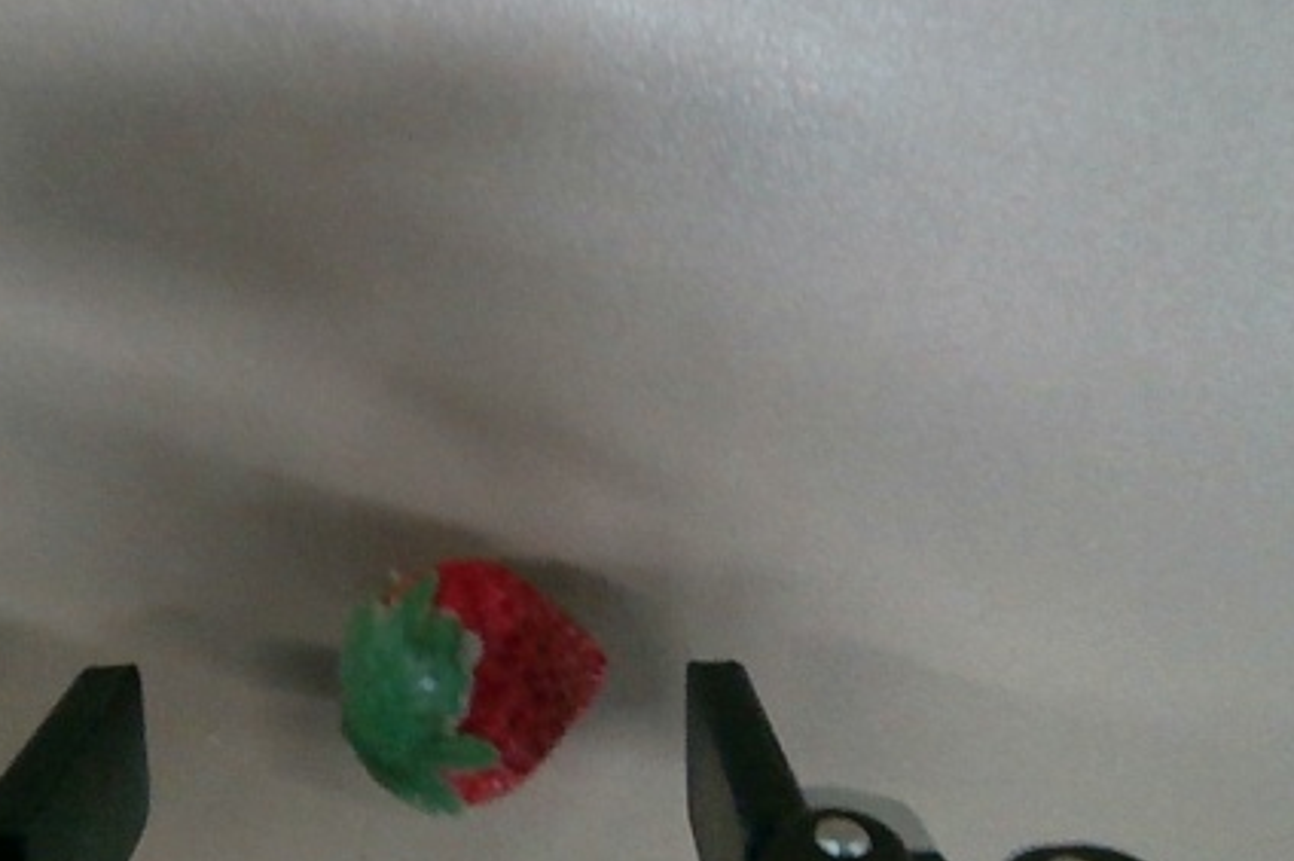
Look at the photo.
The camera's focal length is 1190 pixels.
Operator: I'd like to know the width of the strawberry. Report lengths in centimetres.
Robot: 3.1
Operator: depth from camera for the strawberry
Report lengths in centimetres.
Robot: 14.9
